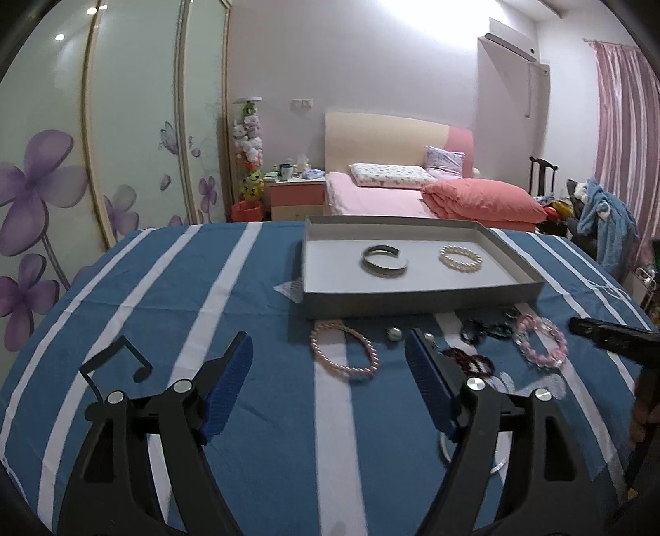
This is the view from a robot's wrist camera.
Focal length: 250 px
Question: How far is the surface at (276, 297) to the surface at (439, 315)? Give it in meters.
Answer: 0.182 m

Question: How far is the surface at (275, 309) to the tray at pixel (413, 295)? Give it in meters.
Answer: 0.141 m

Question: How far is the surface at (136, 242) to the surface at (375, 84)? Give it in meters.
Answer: 2.223 m

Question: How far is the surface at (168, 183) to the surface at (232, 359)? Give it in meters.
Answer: 1.417 m

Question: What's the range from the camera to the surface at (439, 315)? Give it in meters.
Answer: 0.257 m

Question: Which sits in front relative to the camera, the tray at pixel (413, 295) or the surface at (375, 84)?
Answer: the tray at pixel (413, 295)

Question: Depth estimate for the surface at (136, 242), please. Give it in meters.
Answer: 0.403 m

